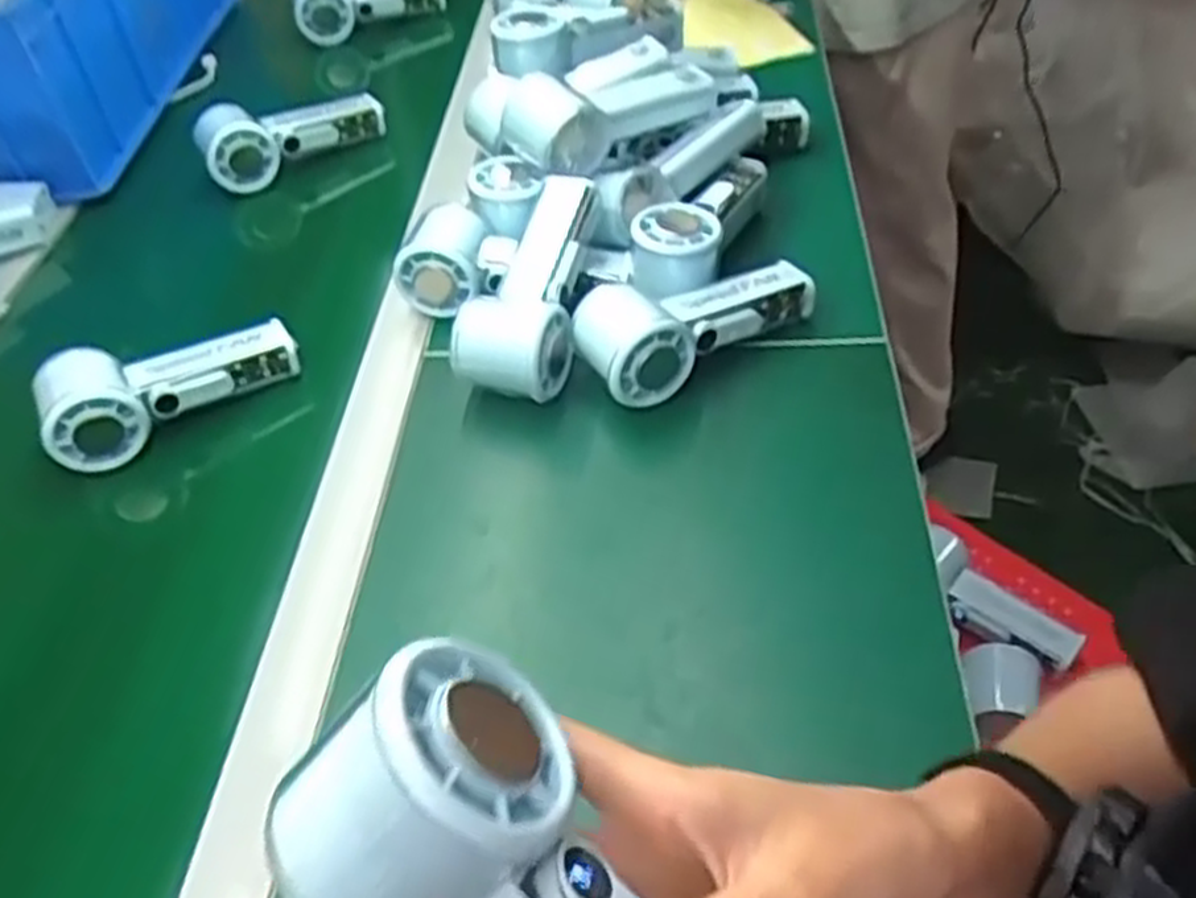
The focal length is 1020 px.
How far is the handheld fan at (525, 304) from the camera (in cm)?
64.4
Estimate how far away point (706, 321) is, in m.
0.590
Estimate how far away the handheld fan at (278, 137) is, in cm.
86.1
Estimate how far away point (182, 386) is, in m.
0.622
